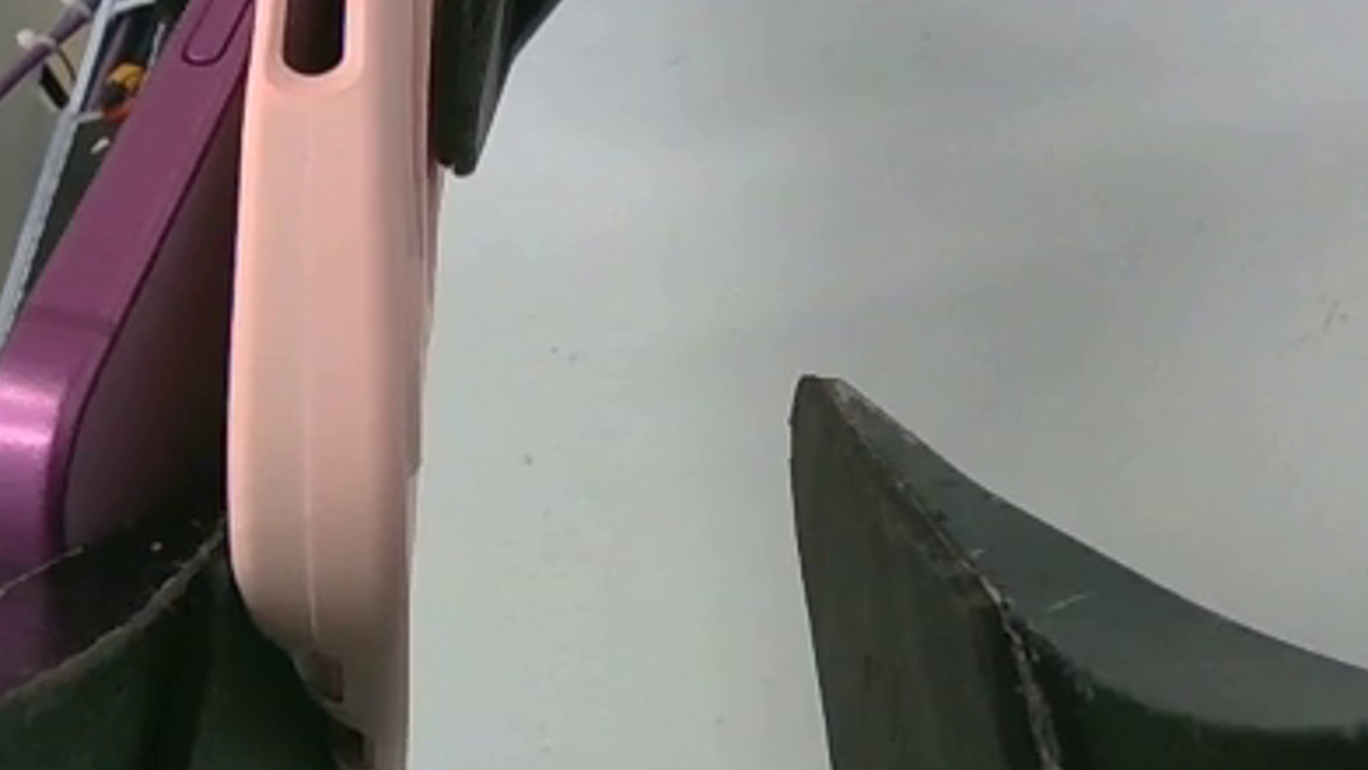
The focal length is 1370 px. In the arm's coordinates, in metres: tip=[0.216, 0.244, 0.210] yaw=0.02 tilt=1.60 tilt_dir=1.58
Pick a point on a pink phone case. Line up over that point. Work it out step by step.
Pink phone case: at (341, 173)
Where the gripper would land: (581, 397)
Offset right in the image: about -0.001 m
Offset up in the image: about -0.013 m (measured parallel to the ground, though from here the point appears above the landing spot)
Image right, in the arm's axes = (cos(yaw), sin(yaw)) = (cos(0.02), sin(0.02)) = (1.000, 0.020)
Image up, in the arm's axes = (-sin(yaw), cos(yaw)) = (-0.020, 1.000)
Move = offset right * image right + offset up * image up = -0.001 * (1.000, 0.020) + (-0.013) * (-0.020, 1.000) = (-0.001, -0.013) m
New position = tip + move = (0.216, 0.244) + (-0.001, -0.013) = (0.215, 0.231) m
Distance to move = sqrt((-0.001)^2 + (-0.013)^2) = 0.013 m
Lined up before the move (within 0.02 m)? 0.013 < 0.02, so yes
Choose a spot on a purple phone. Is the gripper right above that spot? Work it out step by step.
Purple phone: at (99, 428)
Where the gripper would land: (581, 397)
Offset right in the image: about -0.026 m
Offset up in the image: about -0.023 m
Image right, in the arm's axes = (cos(yaw), sin(yaw)) = (cos(0.02), sin(0.02)) = (1.000, 0.020)
Image up, in the arm's axes = (-sin(yaw), cos(yaw)) = (-0.020, 1.000)
Move = offset right * image right + offset up * image up = -0.026 * (1.000, 0.020) + (-0.023) * (-0.020, 1.000) = (-0.026, -0.024) m
New position = tip + move = (0.216, 0.244) + (-0.026, -0.024) = (0.190, 0.220) m
Distance to move = sqrt((-0.026)^2 + (-0.024)^2) = 0.035 m
Lined up (within 0.02 m)? 0.035 >= 0.02, so no
